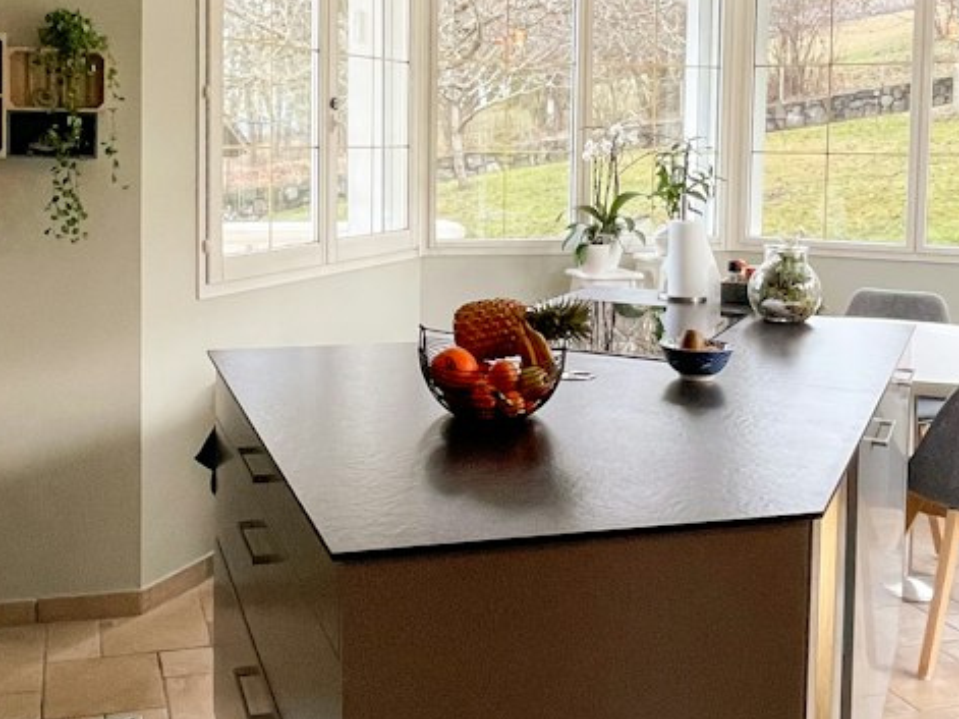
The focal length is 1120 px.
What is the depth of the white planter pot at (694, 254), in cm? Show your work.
Edges: (692, 215), (692, 302)
Physical span ≈ 36.6 cm
Apparent span = 302 - 215 = 87 px
Depth = focal length * physical span / apparent span = 1120 * 36.6 / 87 = 471.2 cm
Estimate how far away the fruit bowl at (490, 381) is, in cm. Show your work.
Edges: (419, 358), (562, 382)
Physical span ≈ 24.8 cm
Apparent span = sqrt((562 - 419)^2 + (382 - 358)^2) = 145 px
Depth = focal length * physical span / apparent span = 1120 * 24.8 / 145 = 191.6 cm
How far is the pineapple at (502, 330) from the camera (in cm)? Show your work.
Edges: (452, 333), (549, 346)
Physical span ≈ 17.7 cm
Apparent span = sqrt((549 - 452)^2 + (346 - 333)^2) = 98 px
Depth = focal length * physical span / apparent span = 1120 * 17.7 / 98 = 202.3 cm
